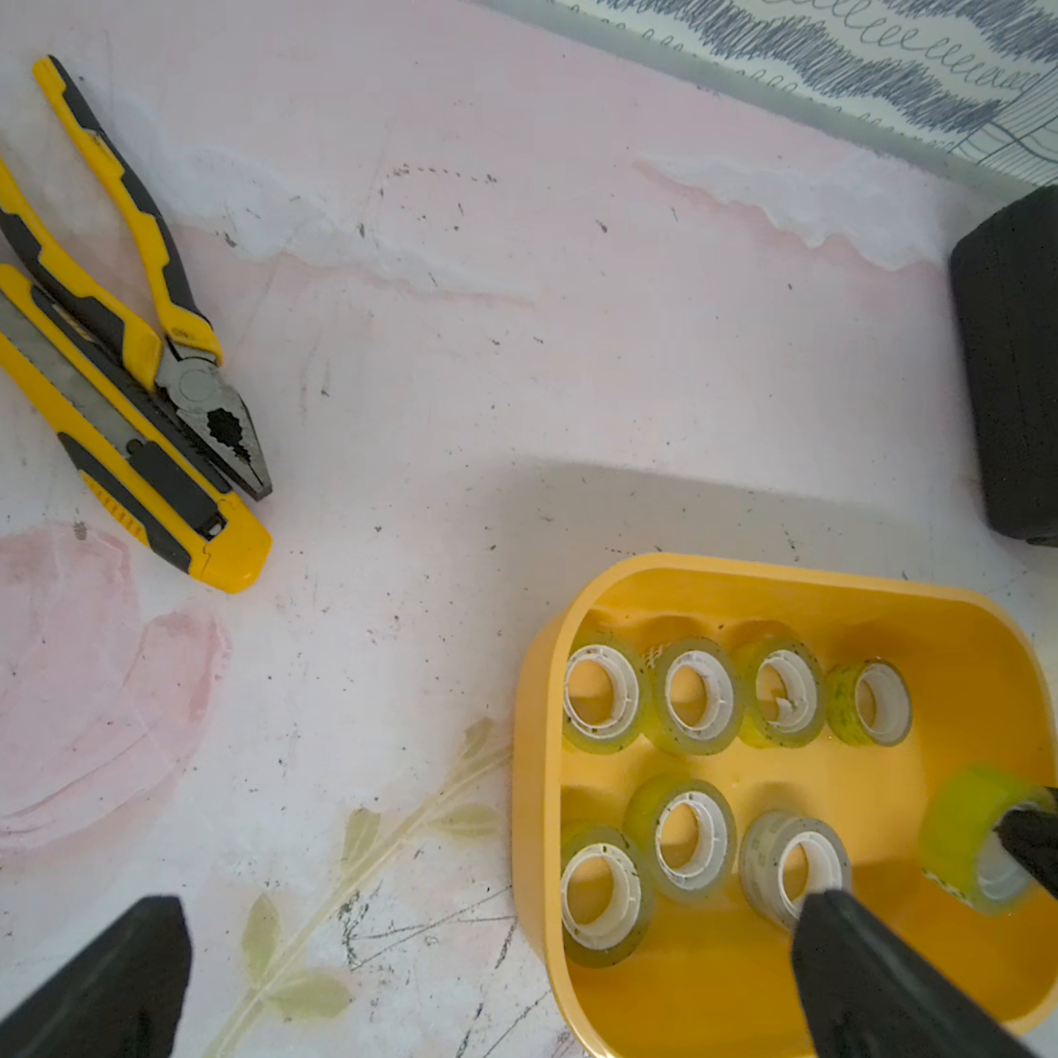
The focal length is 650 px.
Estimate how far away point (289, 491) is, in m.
0.263
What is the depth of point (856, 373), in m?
0.381
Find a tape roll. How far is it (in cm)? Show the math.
Location: (784, 833)
Opposite edges: (745, 895), (833, 831)
Apparent size = √((833 − 745)² + (895 − 831)²) = 109 px
Real size ≈ 4.8 cm
Depth = focal length × real size / apparent size = 650 × 4.8 / 109 = 28.6 cm
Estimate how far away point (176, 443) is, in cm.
23.5
